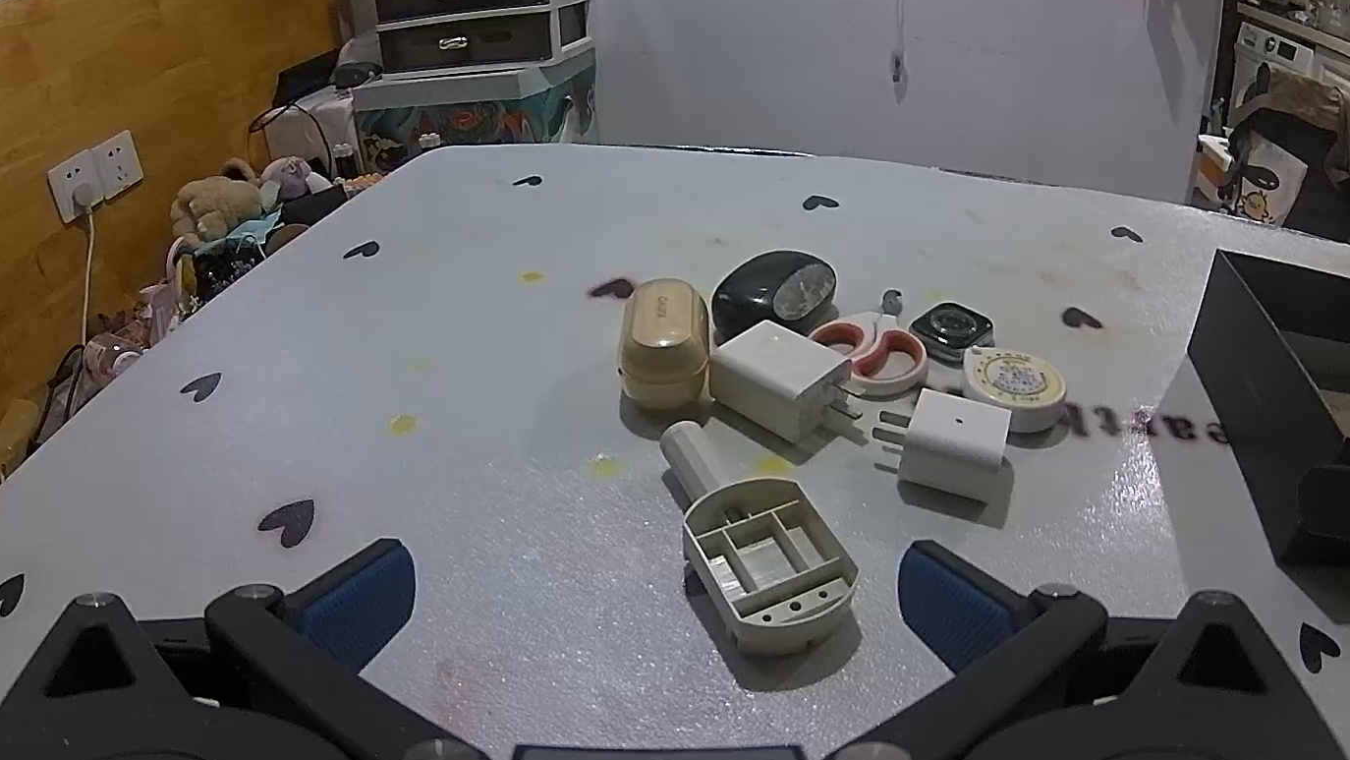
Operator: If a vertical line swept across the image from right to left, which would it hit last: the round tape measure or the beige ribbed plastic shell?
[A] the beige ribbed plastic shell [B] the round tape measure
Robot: [A]
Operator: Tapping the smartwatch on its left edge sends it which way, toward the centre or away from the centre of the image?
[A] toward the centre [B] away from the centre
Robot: [B]
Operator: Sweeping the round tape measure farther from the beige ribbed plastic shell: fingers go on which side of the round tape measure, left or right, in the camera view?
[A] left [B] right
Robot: [A]
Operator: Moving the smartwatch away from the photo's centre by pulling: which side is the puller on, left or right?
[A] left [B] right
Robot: [B]
